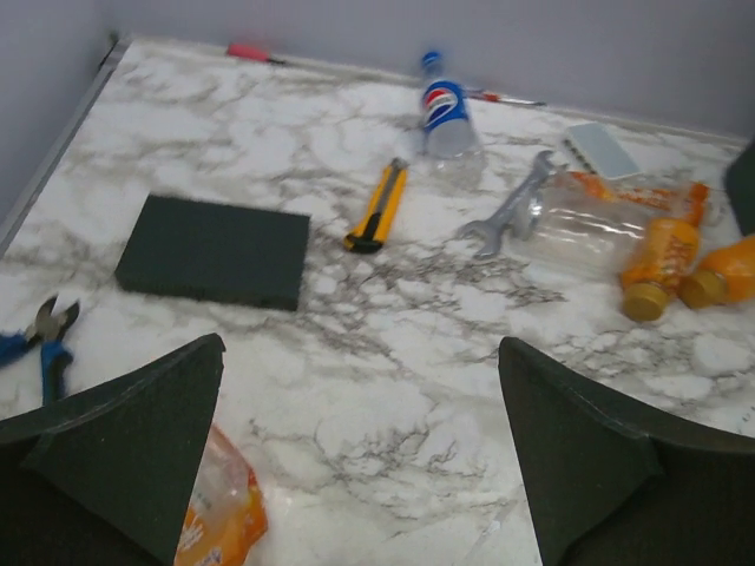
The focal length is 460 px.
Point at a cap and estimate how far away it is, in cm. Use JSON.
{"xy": [645, 301], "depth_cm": 46.2}
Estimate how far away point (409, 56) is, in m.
0.648
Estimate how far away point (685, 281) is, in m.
0.503
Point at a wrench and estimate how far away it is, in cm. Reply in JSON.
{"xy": [491, 229], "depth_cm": 52.0}
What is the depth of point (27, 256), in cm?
42.1
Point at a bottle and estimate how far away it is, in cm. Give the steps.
Location: (722, 277)
Opposite edges: (714, 251), (723, 301)
Span in the image = sqrt((723 - 714)^2 + (301 - 251)^2) = 51 px
Real span ≈ 5.6 cm
Depth = focal length * real span / span in the image = 460 * 5.6 / 51 = 50.5 cm
